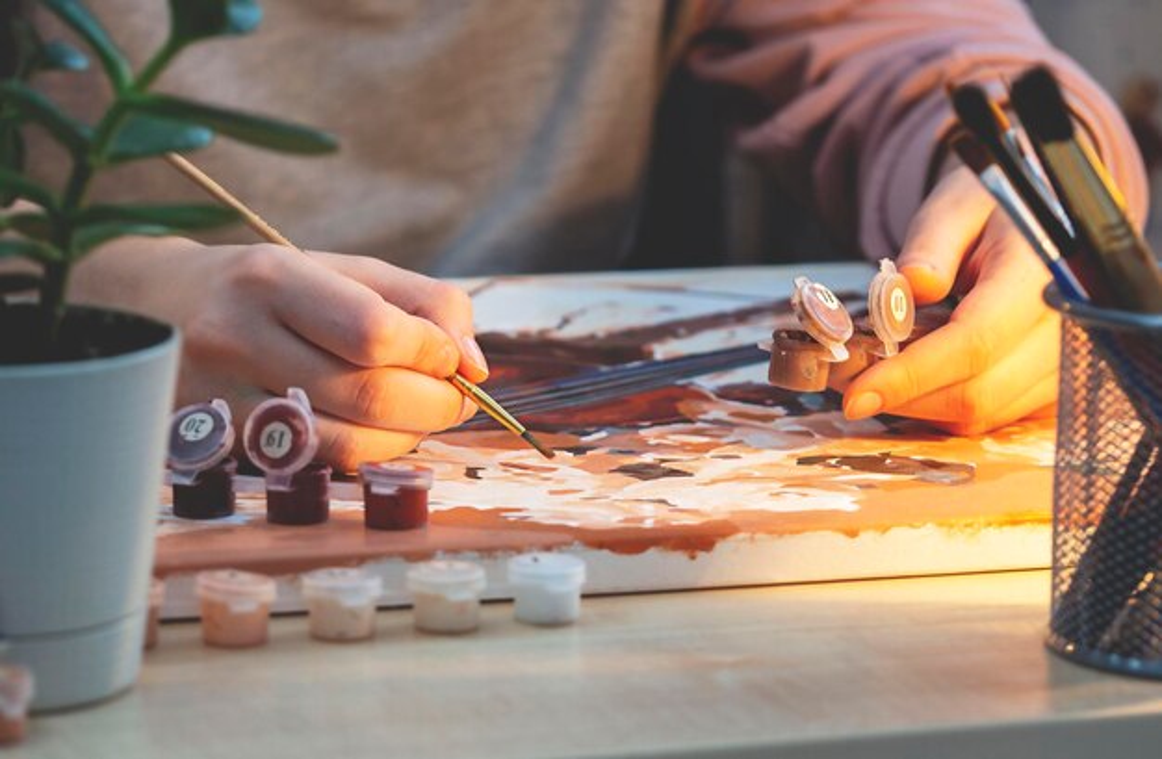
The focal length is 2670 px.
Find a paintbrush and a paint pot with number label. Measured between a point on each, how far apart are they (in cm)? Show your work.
Paintbrush: pixel (284, 242), depth ≈ 88.9 cm
Paint pot with number label: pixel (288, 459), depth ≈ 80.8 cm
Gap in the image plane ≈ 7.1 cm
Depth gap = 88.9 - 80.8 = 8.1 cm
Total distance = √(gap in the image plane² + depth gap²) = √(7.1² + 8.1²) = 10.8 cm
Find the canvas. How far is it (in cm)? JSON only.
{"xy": [671, 457], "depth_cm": 87.8}
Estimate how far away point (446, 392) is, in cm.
87.6
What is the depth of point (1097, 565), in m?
0.74
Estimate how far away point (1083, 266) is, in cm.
73.6
